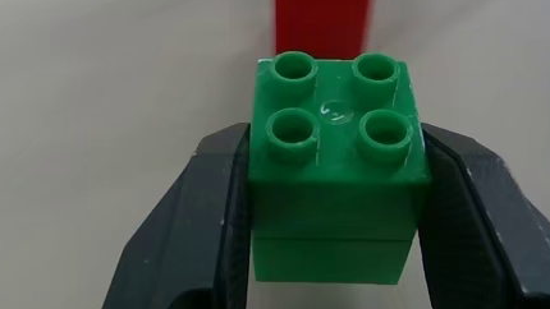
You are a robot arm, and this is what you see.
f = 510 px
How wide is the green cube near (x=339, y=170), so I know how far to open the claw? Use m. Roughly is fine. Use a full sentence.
The width of the green cube near (x=339, y=170) is 0.03 m.

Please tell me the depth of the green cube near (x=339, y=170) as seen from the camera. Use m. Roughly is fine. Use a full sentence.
From the lens, the green cube near (x=339, y=170) is about 0.09 m away.

